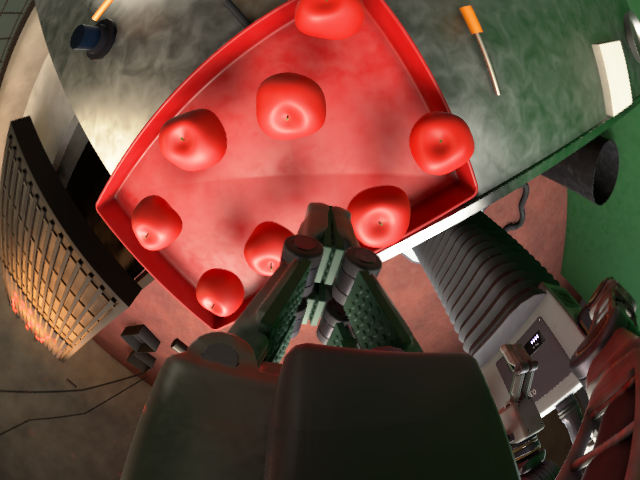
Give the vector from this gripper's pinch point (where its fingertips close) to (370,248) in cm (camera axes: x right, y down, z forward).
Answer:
(9.9, 0.8, 33.3)

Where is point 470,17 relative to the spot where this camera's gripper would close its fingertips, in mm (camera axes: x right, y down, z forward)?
(290, -438, 123)

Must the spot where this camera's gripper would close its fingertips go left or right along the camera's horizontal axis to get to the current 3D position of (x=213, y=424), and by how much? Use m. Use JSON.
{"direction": "left", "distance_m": 0.018}

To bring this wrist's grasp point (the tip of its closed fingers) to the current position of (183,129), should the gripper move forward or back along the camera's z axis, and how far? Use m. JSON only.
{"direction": "forward", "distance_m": 0.136}

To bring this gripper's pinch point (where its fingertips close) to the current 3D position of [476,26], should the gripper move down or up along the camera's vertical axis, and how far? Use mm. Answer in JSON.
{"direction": "up", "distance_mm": 422}

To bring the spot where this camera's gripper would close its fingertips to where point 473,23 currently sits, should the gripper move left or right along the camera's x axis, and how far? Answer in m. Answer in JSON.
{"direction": "right", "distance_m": 0.297}

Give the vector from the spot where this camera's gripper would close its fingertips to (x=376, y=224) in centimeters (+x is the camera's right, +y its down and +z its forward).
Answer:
(8.4, -3.2, 21.6)

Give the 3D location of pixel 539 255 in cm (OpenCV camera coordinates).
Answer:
(210.9, 14.9, 165.3)

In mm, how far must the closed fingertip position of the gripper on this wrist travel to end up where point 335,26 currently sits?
292

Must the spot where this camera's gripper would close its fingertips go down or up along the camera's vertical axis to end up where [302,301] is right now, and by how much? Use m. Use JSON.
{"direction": "down", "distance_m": 0.019}

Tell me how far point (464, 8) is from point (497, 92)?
19.0 cm

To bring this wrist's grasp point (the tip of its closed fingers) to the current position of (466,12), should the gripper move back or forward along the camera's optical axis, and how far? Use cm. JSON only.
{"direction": "forward", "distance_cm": 11.9}

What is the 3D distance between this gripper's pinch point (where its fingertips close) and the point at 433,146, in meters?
0.265

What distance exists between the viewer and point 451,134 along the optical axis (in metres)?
0.274

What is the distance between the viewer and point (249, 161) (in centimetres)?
43.8

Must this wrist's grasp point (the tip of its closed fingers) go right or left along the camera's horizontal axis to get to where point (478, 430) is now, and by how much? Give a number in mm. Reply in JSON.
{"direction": "right", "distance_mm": 20}

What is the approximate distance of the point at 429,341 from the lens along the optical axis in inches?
85.33

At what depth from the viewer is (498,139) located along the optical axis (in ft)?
1.333
